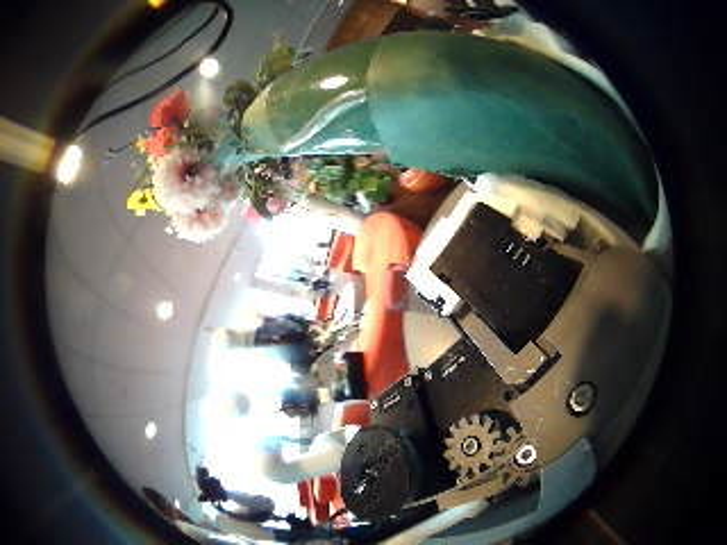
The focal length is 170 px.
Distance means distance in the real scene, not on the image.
- I'm wondering how far the spot at pixel 375,341 is from the spot at pixel 362,187.
- roughly 39.8 inches
- which one is more distant the spot at pixel 375,341 or the spot at pixel 416,180
- The spot at pixel 416,180 is the more distant one.
- In this picture, how far from the camera is the spot at pixel 362,187?
- Approximately 35.9 inches.
- In three-dimensional space, how far apart are the spot at pixel 416,180 and the spot at pixel 400,346?
- Somewhere around 62.5 inches.
- How much distance separates the camera from the spot at pixel 380,309?
- Close to 47.7 inches.
- The spot at pixel 355,366 is how far from the spot at pixel 412,357?
- Straight line: 28.3 inches.
- Which is further off, the spot at pixel 412,357 or the spot at pixel 355,366?
- The spot at pixel 355,366.
